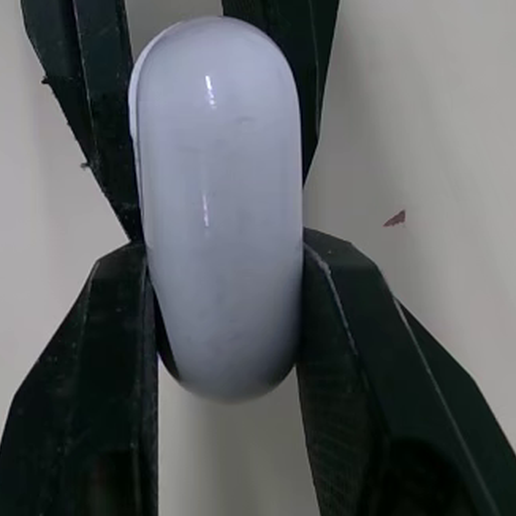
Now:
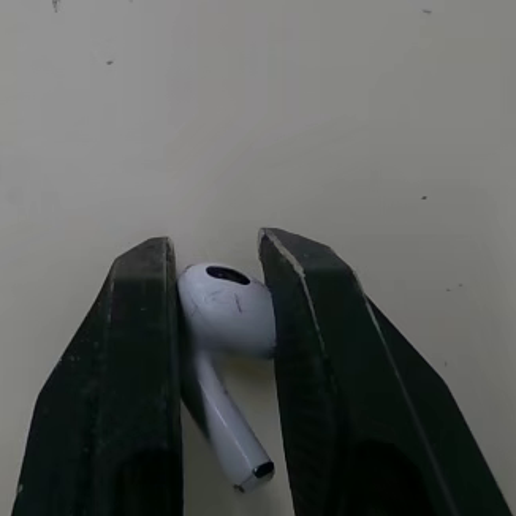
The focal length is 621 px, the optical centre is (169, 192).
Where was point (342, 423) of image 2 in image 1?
on the gripper
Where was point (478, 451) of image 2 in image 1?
on the gripper
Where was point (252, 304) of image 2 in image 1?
moved
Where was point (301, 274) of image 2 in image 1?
on the gripper
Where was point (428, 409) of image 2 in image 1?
on the gripper
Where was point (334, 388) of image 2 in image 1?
on the gripper
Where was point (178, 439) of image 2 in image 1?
on the gripper
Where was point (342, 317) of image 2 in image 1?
on the gripper
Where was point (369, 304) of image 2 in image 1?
on the gripper
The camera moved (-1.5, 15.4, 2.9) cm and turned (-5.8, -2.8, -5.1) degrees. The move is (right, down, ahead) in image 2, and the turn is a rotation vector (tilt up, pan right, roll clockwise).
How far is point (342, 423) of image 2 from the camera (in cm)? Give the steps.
Same point in image 1: it moves with the camera, so can't triangulate
Estimated depth: about 6.2 cm
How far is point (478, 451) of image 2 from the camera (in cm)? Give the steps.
Same point in image 1: it moves with the camera, so can't triangulate
Estimated depth: about 6.1 cm
